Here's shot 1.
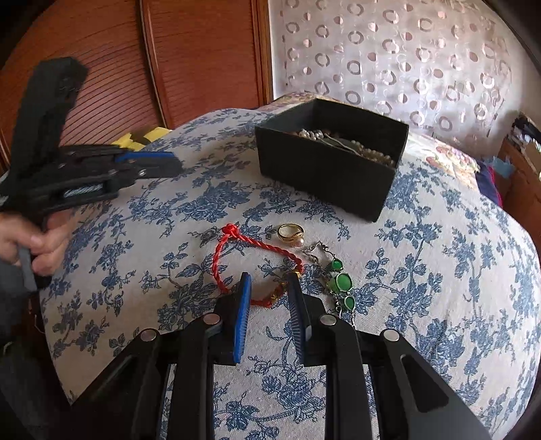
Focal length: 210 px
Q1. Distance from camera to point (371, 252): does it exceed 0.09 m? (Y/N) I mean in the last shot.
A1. Y

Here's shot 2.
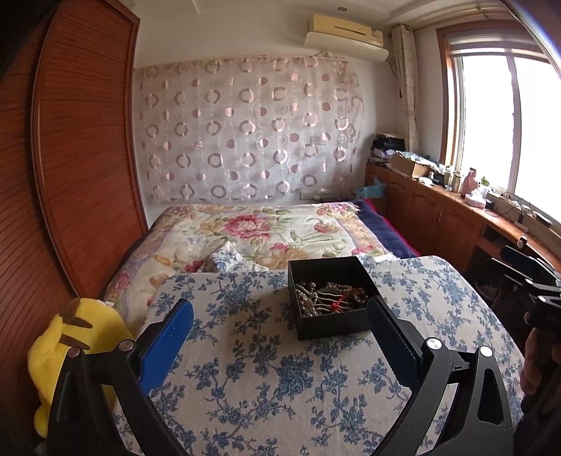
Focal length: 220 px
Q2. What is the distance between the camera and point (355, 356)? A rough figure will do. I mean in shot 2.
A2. 0.26 m

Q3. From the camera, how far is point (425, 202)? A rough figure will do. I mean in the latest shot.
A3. 1.39 m

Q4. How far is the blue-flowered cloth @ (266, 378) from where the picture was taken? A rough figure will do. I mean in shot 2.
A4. 0.24 m

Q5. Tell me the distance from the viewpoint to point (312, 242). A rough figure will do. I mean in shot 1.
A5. 0.16 m

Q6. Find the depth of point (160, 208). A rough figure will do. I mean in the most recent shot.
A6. 2.06 m

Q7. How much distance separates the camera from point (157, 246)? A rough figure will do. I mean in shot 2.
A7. 0.92 m

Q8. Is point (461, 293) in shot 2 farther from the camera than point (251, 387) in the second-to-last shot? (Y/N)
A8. Y

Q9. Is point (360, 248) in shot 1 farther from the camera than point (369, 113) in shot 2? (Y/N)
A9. N

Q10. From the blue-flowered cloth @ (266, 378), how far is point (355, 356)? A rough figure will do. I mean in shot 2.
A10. 0.13 m

